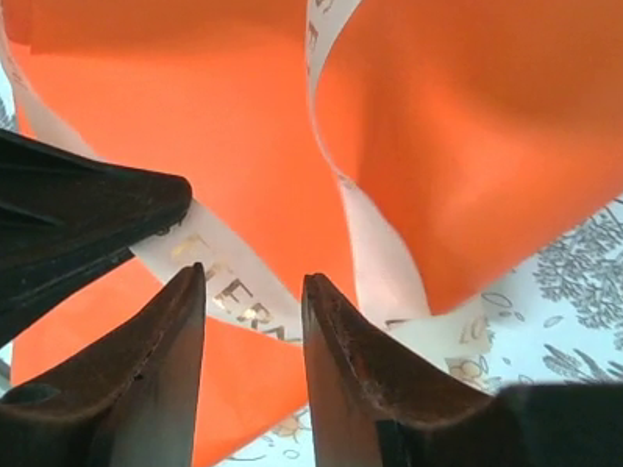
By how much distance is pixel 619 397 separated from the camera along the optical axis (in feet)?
0.12

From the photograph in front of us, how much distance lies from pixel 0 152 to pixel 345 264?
0.12 metres

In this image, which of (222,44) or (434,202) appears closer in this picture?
(434,202)

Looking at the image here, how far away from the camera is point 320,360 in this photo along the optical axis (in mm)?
104

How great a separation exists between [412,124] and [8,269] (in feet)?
0.41

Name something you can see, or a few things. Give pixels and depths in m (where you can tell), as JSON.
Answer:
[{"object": "ribbon strand", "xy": [241, 291]}, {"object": "paper", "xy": [537, 64], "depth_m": 0.168}]

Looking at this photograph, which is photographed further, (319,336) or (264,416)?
(264,416)

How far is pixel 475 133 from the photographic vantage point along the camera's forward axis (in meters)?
0.18

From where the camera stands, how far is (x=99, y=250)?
15.2 centimetres

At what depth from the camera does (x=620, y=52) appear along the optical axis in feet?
0.52

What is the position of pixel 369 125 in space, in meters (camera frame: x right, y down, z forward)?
(0.019, -0.036, 0.204)

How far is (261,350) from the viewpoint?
0.27 metres

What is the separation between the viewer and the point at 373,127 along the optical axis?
0.20 m

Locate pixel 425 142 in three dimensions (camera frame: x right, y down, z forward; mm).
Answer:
(35, -28, 191)

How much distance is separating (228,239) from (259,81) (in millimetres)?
74

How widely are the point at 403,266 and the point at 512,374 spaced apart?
92 millimetres

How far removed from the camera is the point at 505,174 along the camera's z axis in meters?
0.18

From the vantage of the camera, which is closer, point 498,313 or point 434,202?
point 434,202
